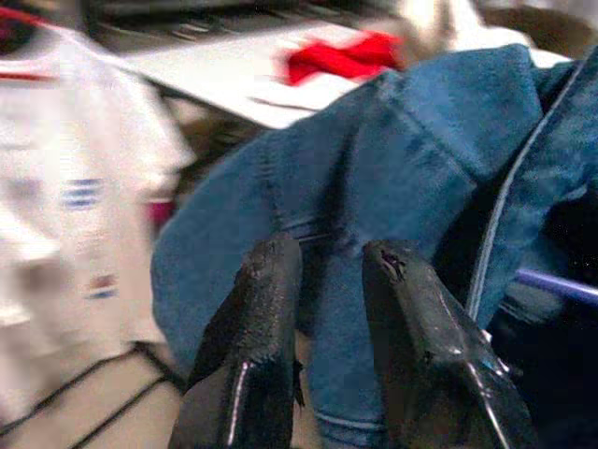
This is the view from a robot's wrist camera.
How far is point (419, 289) from me, looking through this camera?
1) 37 mm
2) 71 mm
2)

Please report the distance between the lens and point (49, 46).
1) 217 mm
2) 458 mm
2)

nearer the camera? point (288, 67) or point (59, 369)
1) point (59, 369)
2) point (288, 67)
2)

What's the z-distance of point (254, 109) from the camera?
1) 518 mm
2) 858 mm
1)

Find the depth of point (334, 91).
1) 534 mm
2) 748 mm
1)

What's the distance from my viewpoint to point (423, 51)?
1) 814 mm
2) 525 mm
3) 339 mm
2)

